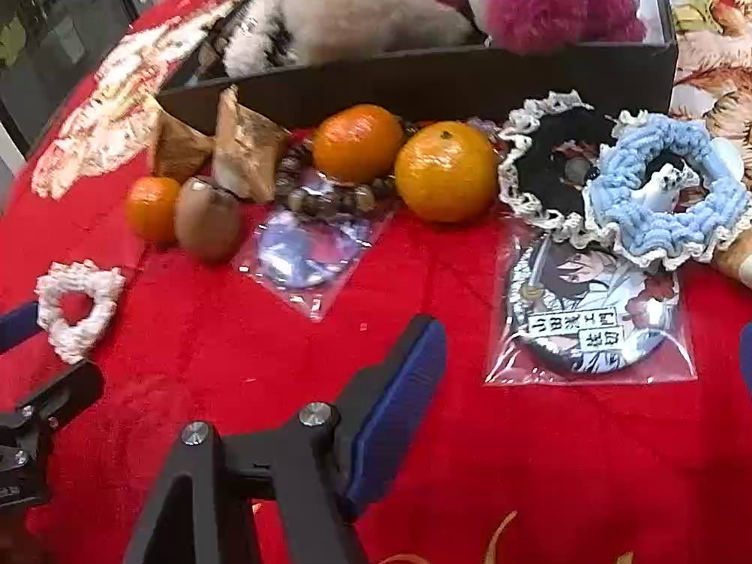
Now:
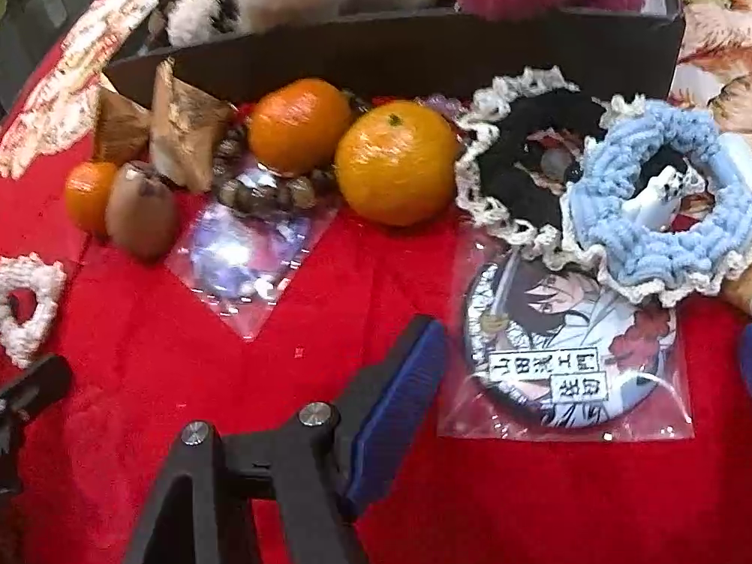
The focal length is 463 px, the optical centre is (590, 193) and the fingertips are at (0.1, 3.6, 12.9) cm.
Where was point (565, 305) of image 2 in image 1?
[589, 276]
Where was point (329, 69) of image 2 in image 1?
[377, 96]
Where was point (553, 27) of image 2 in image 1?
[569, 57]
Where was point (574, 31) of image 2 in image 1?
[587, 60]
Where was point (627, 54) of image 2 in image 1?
[631, 77]
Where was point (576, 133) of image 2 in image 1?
[592, 145]
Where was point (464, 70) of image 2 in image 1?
[492, 96]
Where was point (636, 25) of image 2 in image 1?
[639, 52]
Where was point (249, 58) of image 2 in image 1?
[296, 89]
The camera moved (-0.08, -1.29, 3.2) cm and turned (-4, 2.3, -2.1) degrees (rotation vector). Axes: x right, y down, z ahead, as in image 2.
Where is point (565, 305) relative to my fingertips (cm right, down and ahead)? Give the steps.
In image 1: (589, 276)
Lens distortion: small
Without the rotation = (589, 276) rotated by (4, -2.3, 2.1) degrees = (568, 243)
Disparity in y = 243 - 305 = -62 px
Pixels from centre = 243 - 193 = 50 px
Depth = (focal length × move down - pixels from centre × move ahead) / disparity = (463 × (-1.29) - 50 × 3.2) / (-62) = (-597.27 - 160) / (-62) = -757.27 / (-62) = 12.2 cm
Right of the camera = (x - centre x) × depth / focal length = (565 - 590) × 12.2 / 463 = -0.7 cm
Down from the camera = (y - centre y) × depth / focal length = (305 - 193) × 12.2 / 463 = 3.0 cm
Offset = (right, down, depth) - fingertips = (-0.7, 3.0, 12.2) - (0.1, 3.6, 12.9) = (-0.8, -0.6, -0.7) cm
Would the fingertips close on that exact spot? yes
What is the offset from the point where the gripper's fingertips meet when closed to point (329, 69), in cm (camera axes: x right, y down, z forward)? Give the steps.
In image 1: (377, 96)
Lens distortion: too large to triangulate
Estimated depth ≈ 15.7 cm
Right of the camera ≈ -10.4 cm
Down from the camera ≈ -4.9 cm
Offset = (right, down, depth) - fingertips = (-10.4, -4.9, 15.7) - (0.1, 3.6, 12.9) = (-10.5, -8.5, 2.8) cm
Would the fingertips close on that exact spot? no
